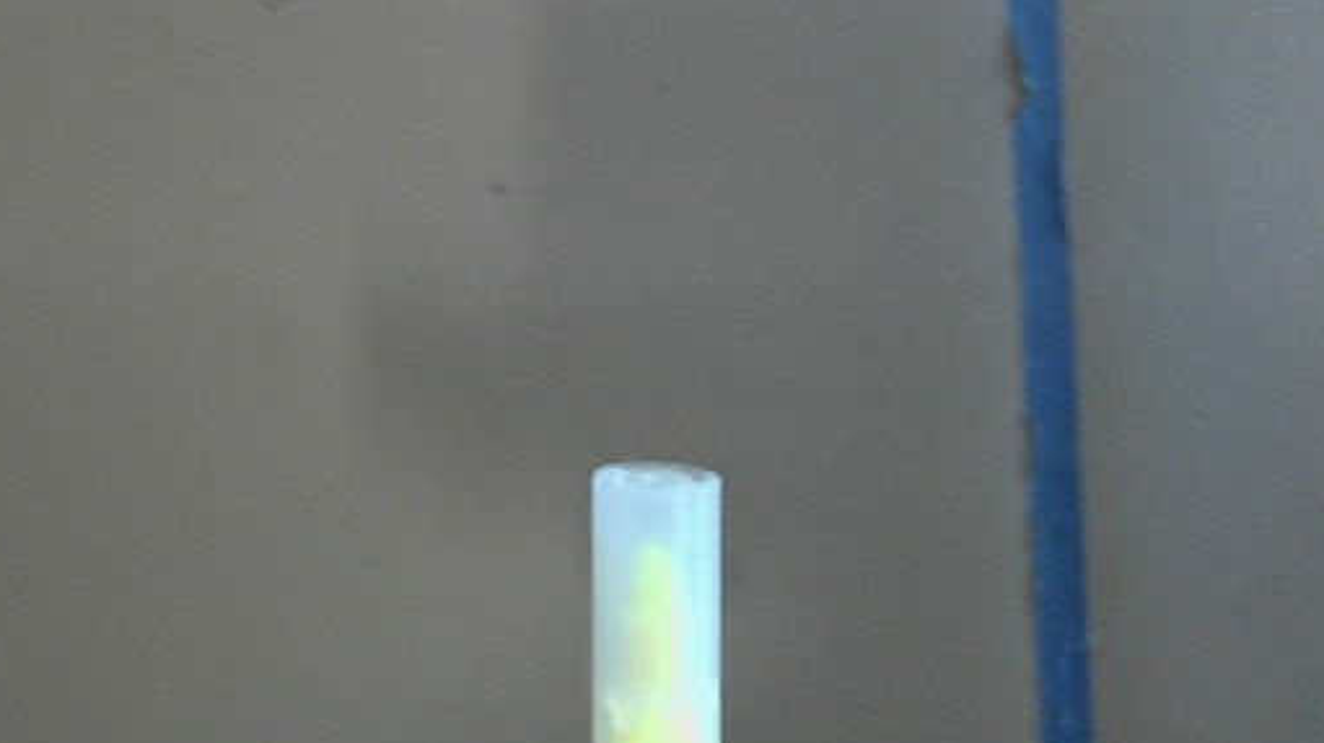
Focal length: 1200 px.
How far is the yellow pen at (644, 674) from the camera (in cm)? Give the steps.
True span ≈ 1.3 cm
Edge pixels: (594, 674), (719, 674)
Span in pixels = 719 - 594 = 125 px
Distance from the camera = focal length * true span / span in pixels = 1200 * 1.3 / 125 = 12.5 cm
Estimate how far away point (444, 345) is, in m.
0.252
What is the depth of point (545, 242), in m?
0.251
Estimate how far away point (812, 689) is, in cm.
23.5
